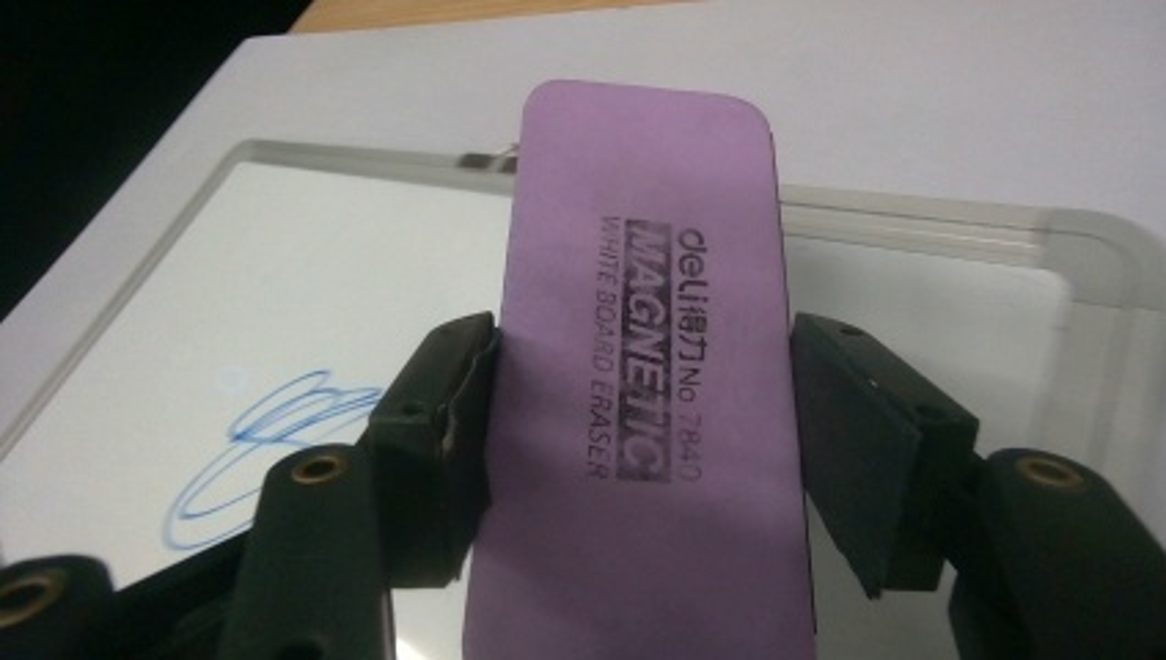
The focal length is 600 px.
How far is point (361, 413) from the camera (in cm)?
21.9
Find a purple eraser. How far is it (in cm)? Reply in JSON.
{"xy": [642, 562], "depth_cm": 8.3}
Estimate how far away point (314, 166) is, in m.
0.325
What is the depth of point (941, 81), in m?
0.193
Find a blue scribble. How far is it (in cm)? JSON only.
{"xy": [309, 408], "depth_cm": 23.4}
